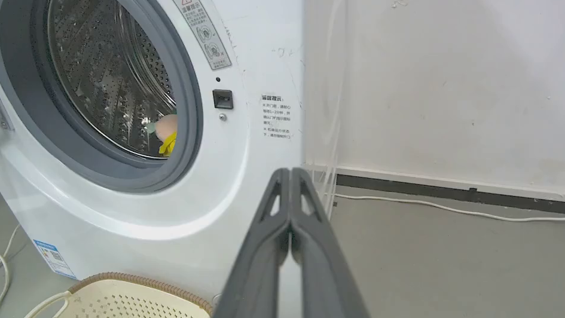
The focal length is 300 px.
### What's the depth of the surface at (x=207, y=190) in this frame (m)?
0.425 m

### what is distance of the surface at (x=94, y=179) to the camera
Answer in m.
0.496 m

### Estimate the real-world distance between the surface at (x=160, y=135) and the surface at (x=82, y=81). Answer in m.
0.165 m

### Say the depth of the surface at (x=98, y=220). Answer in m.
0.525 m

